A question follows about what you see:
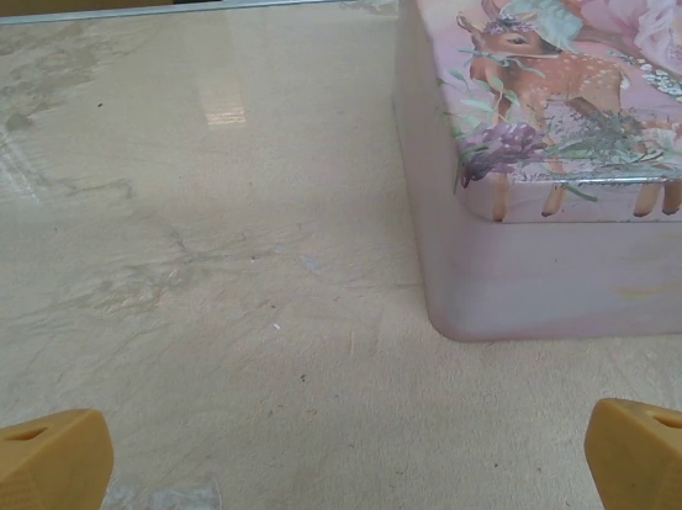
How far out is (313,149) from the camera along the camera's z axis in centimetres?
25.9

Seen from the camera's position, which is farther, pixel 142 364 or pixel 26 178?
pixel 26 178

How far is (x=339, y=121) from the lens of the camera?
0.274 m

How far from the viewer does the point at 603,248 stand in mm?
138

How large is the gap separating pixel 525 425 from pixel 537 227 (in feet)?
0.245

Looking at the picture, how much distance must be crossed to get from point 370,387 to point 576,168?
0.101 meters

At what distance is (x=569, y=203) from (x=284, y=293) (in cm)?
11.7

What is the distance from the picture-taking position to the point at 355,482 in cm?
15.4

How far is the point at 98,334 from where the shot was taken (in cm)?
19.1

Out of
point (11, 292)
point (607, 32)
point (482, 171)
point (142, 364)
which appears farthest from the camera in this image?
point (11, 292)

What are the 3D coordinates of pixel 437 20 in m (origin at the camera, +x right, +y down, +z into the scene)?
(0.034, -0.083, 0.168)

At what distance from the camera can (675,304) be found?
16.6 centimetres

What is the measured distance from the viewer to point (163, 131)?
0.273 meters

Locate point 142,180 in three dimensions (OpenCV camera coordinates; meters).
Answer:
(-0.103, -0.039, 0.248)

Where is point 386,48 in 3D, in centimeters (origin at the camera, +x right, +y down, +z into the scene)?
(3.1, -14.0, 32.3)

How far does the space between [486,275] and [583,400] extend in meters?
0.064

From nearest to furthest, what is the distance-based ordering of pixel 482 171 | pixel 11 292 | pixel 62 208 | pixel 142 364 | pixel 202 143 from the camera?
pixel 482 171 < pixel 142 364 < pixel 11 292 < pixel 62 208 < pixel 202 143

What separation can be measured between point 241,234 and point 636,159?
6.24 inches

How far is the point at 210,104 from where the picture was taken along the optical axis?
0.289 m

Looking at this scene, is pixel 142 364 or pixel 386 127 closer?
pixel 142 364

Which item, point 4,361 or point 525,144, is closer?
point 525,144

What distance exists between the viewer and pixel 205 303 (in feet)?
0.652

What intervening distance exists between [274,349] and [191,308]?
40 mm
